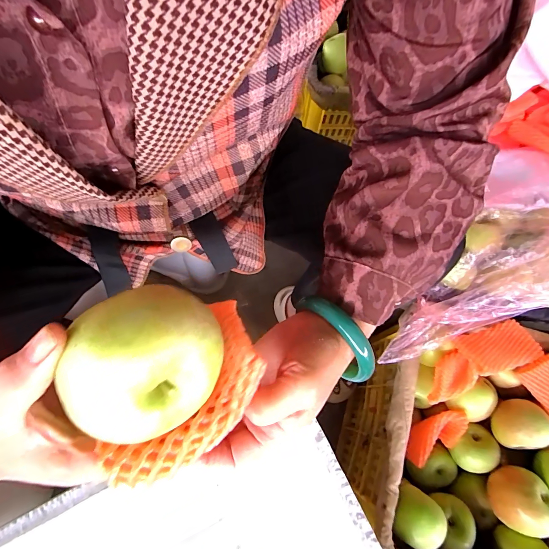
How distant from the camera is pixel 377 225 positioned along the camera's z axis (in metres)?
0.23

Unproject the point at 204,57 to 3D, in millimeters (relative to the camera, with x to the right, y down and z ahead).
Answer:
(-34, -104, 148)

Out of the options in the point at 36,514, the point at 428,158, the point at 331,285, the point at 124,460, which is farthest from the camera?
the point at 36,514

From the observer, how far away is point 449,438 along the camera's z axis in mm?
443

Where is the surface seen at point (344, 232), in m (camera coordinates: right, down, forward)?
(0.059, -0.035, 0.257)

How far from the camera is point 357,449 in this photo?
0.56 meters

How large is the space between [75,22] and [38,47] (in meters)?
0.02

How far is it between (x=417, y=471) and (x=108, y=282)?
20.33 inches

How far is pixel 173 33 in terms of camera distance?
0.13 metres

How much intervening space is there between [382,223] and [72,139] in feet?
0.68

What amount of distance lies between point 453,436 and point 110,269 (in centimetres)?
52.0

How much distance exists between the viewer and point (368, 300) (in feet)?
0.74

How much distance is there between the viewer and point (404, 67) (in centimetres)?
20.8

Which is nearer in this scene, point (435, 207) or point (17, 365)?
point (17, 365)

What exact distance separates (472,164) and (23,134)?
27.1 cm

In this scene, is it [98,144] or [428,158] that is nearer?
[98,144]

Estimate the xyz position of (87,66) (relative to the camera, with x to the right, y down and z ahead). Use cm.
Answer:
(-9.4, -10.5, 15.5)

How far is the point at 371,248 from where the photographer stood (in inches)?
9.04

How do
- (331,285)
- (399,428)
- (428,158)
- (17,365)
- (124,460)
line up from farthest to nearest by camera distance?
(399,428) → (331,285) → (428,158) → (124,460) → (17,365)

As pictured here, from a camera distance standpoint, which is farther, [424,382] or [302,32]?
[424,382]

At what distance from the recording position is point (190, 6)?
0.13 metres

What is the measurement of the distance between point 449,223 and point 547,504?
42.2 cm

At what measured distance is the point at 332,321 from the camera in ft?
0.73
